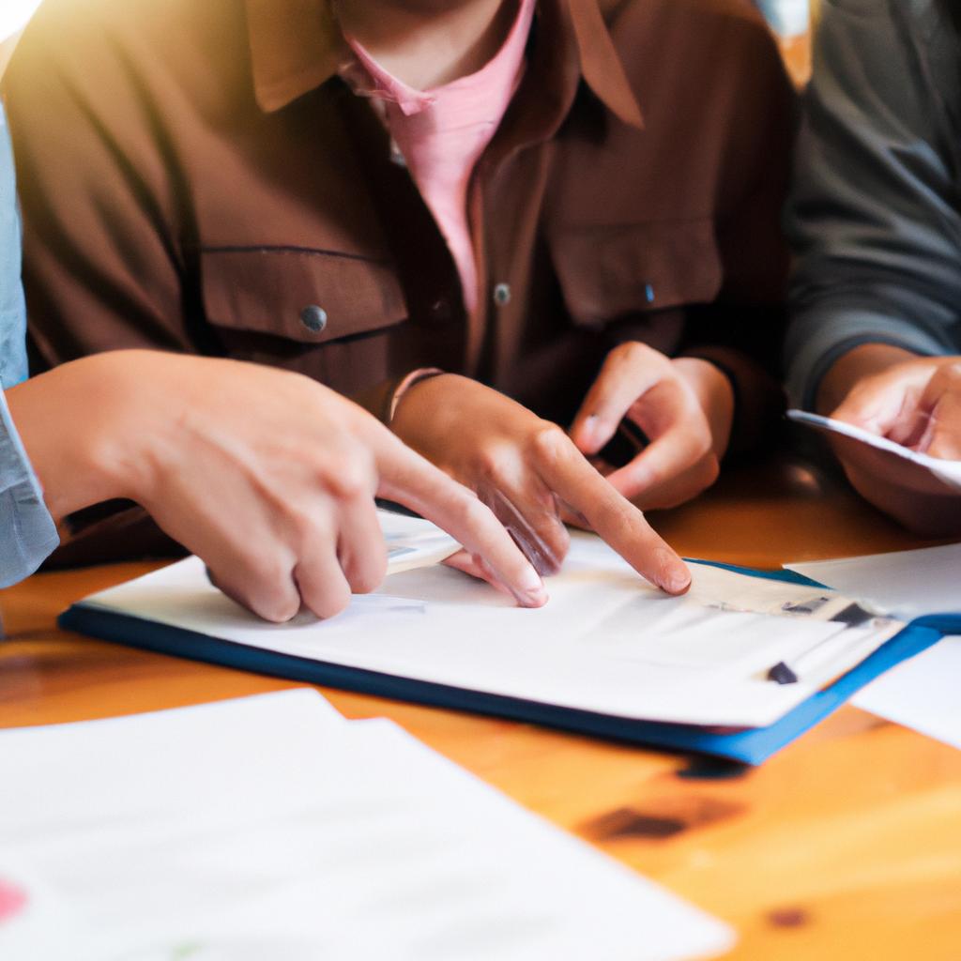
Estimate the distance between the camera and the spot at pixel (548, 279).
a: 167.6cm
b: 95.8cm
c: 293.1cm
d: 54.8cm
Answer:
b
Quick one: the white paper located at (558, 636) or the jacket pocket located at (298, 293), which is farther out from the camera?
a: the jacket pocket
b: the white paper
Answer:
a
Estimate the true distance between the spot at pixel (548, 279) and the white paper located at (558, 636).
a: 24.1cm
b: 13.2cm
c: 43.9cm
d: 80.1cm
Answer:
c
Which one is farther, camera-wise: the spot at pixel (7, 707) or the spot at pixel (729, 85)?
a: the spot at pixel (729, 85)
b: the spot at pixel (7, 707)
Answer:
a
How far does the camera sit from the spot at pixel (571, 390)?
a: 96.2cm
b: 56.6cm
Answer:
a
